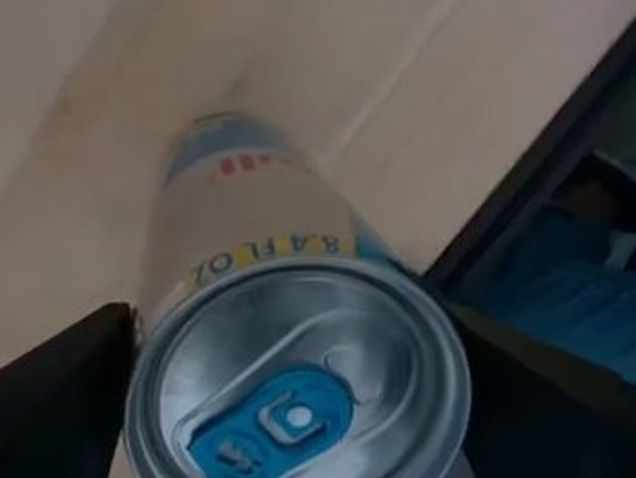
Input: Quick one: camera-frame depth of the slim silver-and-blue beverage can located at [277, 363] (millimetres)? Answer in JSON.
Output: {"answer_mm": 87}
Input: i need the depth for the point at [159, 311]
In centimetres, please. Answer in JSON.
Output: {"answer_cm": 8.4}
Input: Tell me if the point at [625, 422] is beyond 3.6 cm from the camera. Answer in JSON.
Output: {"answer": true}
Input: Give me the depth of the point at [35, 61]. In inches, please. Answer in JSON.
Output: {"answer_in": 7.1}
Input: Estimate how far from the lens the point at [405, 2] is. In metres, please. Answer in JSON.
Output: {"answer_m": 0.203}
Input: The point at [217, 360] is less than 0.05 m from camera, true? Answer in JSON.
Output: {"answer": false}
